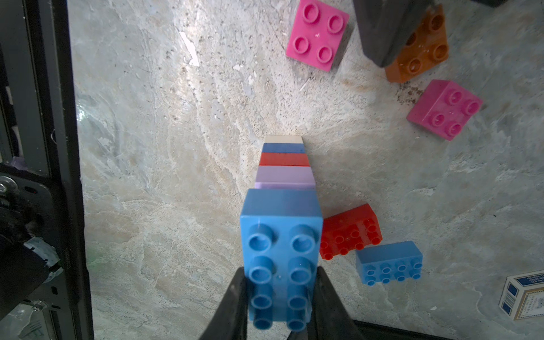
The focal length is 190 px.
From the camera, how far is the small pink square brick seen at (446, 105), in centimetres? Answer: About 13.8 cm from the camera.
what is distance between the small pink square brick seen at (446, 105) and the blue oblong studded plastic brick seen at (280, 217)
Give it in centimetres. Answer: Just about 14.9 cm.
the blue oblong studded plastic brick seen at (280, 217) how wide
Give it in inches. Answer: Around 1.2 in, I'd say.
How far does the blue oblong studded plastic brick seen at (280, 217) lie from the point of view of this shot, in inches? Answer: Looks like 3.0 in.
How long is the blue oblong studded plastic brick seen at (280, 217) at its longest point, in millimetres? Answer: Best guess, 60 mm.
